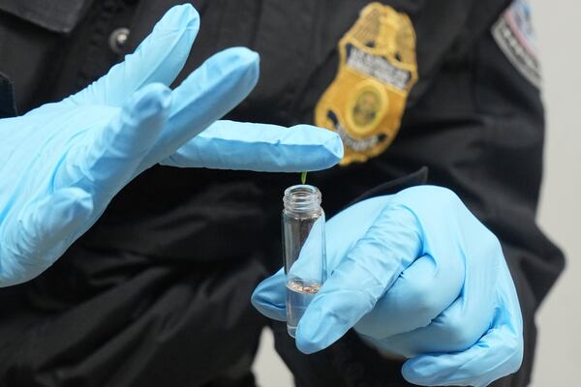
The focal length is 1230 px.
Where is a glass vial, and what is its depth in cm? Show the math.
Pixel: (302, 249)
Opposite edges: (292, 336), (304, 185)
Apparent span = sqrt((304 - 292)^2 + (336 - 185)^2) = 151 px
Real span ≈ 5.9 cm
Distance from the camera = focal length * real span / apparent span = 1230 * 5.9 / 151 = 48.1 cm
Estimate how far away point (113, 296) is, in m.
0.560
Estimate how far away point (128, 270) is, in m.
0.569
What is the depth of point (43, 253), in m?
0.450
